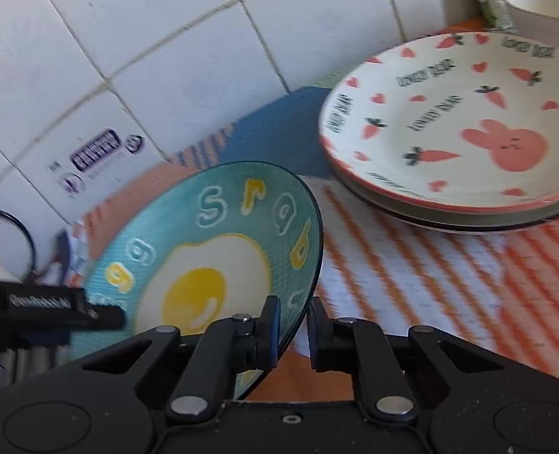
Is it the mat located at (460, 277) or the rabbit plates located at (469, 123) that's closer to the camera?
the mat
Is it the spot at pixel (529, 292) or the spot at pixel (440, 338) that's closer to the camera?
the spot at pixel (440, 338)
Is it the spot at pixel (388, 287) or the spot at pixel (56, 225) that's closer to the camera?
the spot at pixel (388, 287)
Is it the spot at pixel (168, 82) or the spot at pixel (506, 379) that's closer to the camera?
the spot at pixel (506, 379)
